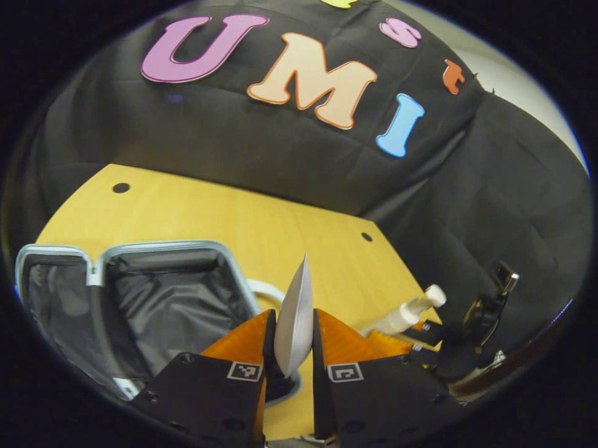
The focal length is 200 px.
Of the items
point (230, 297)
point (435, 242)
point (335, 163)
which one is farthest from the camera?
point (435, 242)

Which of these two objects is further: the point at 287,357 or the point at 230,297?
the point at 230,297

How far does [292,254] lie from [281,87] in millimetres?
485

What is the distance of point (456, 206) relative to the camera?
682mm

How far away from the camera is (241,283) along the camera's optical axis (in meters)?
0.277

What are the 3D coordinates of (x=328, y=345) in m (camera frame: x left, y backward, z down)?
(-0.015, -0.084, 0.070)

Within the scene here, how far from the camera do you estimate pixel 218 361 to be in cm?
5.9

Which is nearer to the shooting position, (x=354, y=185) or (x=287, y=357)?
(x=287, y=357)

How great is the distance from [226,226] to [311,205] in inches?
13.85

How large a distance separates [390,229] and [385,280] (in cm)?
39.4

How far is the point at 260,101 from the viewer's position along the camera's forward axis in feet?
1.345

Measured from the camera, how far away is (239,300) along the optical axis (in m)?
0.274

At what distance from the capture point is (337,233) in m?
0.658

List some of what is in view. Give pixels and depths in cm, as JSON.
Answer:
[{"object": "tube", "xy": [294, 323], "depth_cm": 9.1}]

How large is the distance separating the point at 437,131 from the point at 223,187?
0.863 meters

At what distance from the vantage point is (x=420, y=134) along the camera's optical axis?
58.5 centimetres

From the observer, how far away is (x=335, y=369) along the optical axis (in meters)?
0.060

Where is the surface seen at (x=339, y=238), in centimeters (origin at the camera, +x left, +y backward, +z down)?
(-13.2, -63.3, 5.3)
